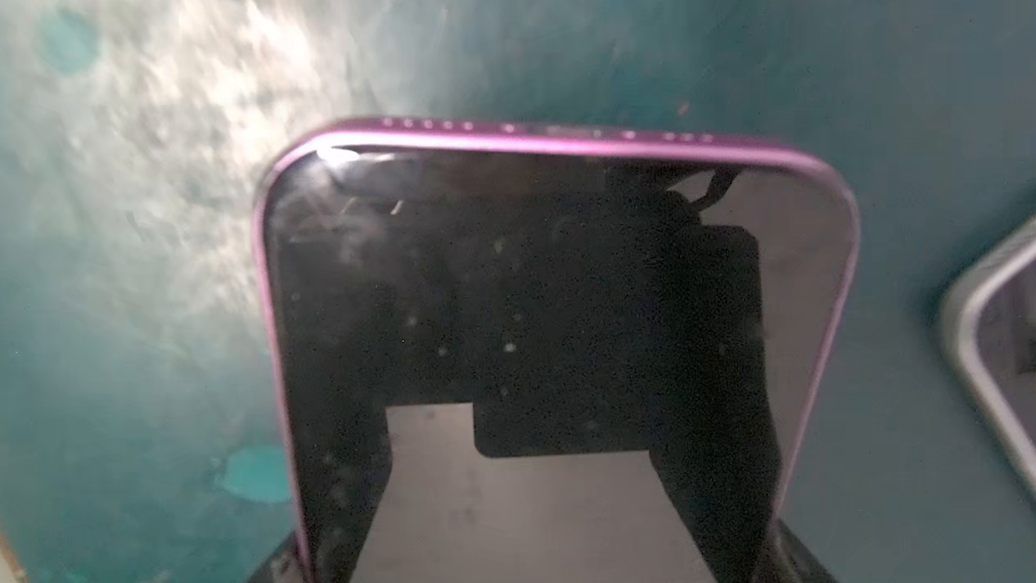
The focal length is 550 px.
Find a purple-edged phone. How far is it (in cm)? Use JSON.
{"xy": [551, 307], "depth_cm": 7.3}
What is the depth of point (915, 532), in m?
0.141
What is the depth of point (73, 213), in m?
0.109
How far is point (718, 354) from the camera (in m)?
0.077
